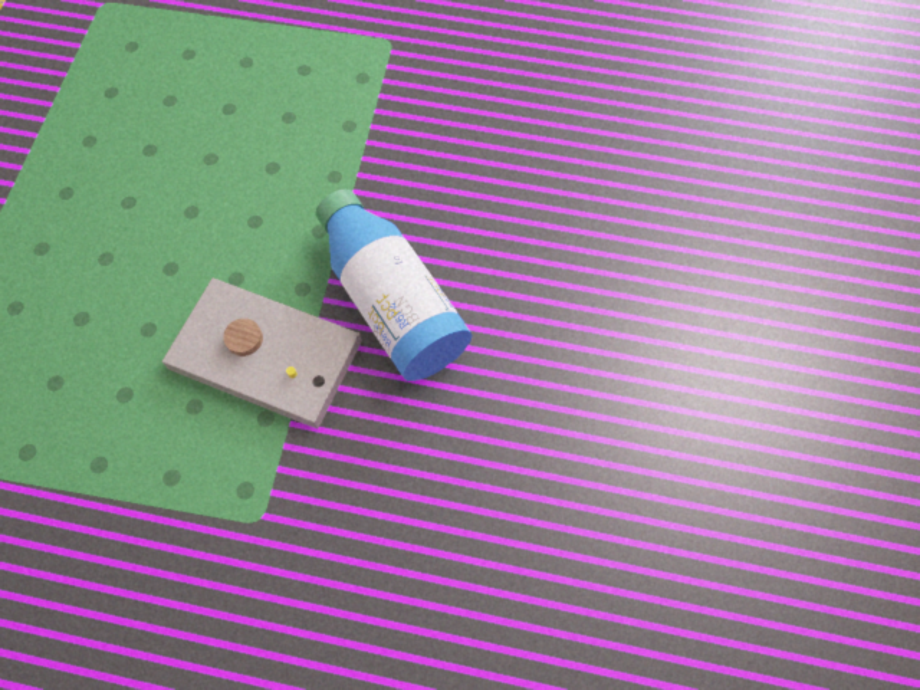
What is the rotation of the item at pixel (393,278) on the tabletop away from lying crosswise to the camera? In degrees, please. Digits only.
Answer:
57
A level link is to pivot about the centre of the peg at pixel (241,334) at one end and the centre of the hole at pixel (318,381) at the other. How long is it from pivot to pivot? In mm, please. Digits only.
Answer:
57
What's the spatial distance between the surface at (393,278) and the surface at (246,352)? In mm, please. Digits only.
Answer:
105
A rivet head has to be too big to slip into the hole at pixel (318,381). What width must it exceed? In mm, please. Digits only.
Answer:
8
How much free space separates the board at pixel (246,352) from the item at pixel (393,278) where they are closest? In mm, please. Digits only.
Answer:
9
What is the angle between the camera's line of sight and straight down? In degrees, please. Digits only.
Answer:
24
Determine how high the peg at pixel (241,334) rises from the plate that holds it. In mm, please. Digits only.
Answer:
7
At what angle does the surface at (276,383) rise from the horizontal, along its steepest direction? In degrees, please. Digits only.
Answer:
0
